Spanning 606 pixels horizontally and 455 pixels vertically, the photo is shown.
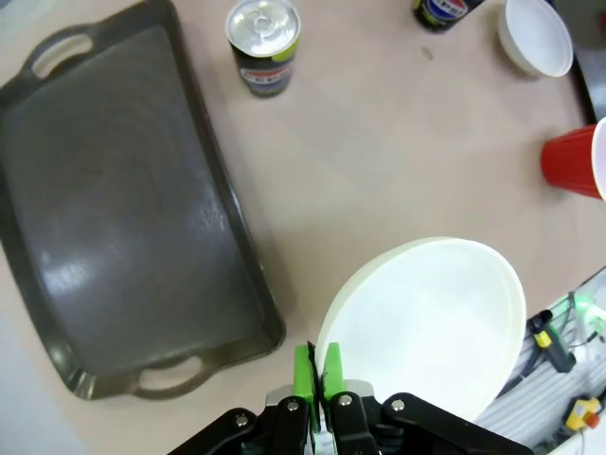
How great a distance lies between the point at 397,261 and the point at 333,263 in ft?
0.698

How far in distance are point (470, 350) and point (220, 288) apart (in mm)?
253

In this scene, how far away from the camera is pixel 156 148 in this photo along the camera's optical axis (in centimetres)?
31.2

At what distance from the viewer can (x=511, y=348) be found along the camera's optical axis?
0.142 metres

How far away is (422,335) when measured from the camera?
0.151 metres

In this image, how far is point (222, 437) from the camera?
0.083 m

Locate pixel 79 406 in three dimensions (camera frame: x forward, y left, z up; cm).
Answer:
(34.9, 30.0, -23.2)

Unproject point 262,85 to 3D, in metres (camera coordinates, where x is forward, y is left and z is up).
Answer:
(0.271, 0.033, 0.124)

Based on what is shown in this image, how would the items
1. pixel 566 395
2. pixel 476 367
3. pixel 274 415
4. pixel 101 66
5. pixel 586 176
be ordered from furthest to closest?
pixel 566 395, pixel 101 66, pixel 586 176, pixel 476 367, pixel 274 415

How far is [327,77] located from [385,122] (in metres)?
0.075

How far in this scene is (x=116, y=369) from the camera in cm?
34.4

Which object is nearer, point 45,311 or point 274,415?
point 274,415

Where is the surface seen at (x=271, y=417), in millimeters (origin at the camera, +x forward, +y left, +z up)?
(94, 9, -56)

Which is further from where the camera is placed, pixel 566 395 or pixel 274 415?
pixel 566 395

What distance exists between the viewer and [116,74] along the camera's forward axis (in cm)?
29.6

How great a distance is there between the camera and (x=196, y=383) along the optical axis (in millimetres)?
321

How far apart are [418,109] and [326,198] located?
13.7cm

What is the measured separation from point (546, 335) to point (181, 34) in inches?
28.68

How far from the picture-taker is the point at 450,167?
341 mm

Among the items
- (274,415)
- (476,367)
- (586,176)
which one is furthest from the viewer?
(586,176)

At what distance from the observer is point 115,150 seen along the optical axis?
1.013 feet

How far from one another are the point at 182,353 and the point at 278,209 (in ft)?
0.624

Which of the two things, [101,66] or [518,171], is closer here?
[101,66]
